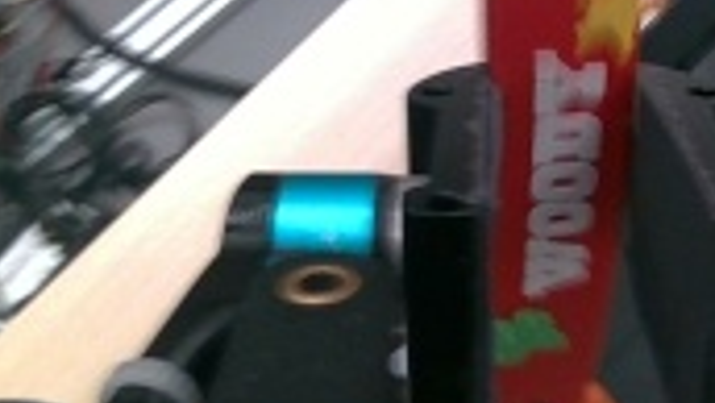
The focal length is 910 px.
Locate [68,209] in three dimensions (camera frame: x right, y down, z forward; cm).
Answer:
(-33.3, 0.6, 111.7)

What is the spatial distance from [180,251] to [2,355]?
8.6 cm

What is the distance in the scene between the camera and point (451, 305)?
8.1 centimetres

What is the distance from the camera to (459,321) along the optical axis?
0.081 meters

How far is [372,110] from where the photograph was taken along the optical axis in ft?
1.240

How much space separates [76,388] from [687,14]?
283mm

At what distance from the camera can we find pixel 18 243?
112.7 centimetres

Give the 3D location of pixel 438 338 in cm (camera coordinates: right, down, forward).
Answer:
(0.7, 1.2, 8.2)

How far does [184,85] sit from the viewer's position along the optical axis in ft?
3.635

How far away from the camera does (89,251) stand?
40.4 centimetres

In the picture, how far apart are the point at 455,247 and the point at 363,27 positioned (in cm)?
32.1

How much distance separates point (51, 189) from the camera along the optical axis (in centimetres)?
112.9

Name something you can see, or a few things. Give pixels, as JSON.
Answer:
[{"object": "red strap", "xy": [571, 118]}]

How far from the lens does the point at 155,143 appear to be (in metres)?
1.105

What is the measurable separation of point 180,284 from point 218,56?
754 millimetres
